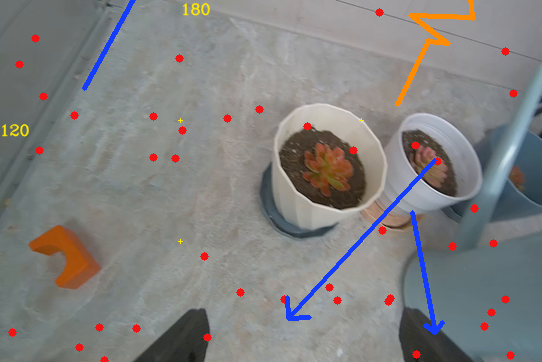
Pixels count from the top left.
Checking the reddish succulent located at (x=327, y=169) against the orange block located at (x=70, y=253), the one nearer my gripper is the reddish succulent.
